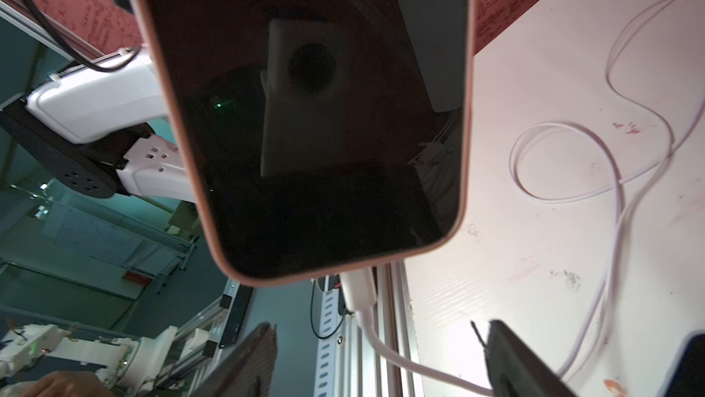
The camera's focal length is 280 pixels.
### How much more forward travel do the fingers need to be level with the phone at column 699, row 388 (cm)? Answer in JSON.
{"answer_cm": 3.2}

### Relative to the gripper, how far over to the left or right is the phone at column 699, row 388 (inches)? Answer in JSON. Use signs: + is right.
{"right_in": 7.3}

